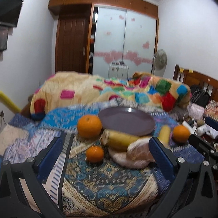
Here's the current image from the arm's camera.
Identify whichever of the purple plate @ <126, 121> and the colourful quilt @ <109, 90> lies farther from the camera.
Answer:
The colourful quilt.
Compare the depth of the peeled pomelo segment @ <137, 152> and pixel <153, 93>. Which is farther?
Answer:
Pixel <153, 93>.
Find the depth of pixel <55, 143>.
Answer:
8.9 cm.
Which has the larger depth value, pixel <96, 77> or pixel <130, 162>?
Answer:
Pixel <96, 77>.
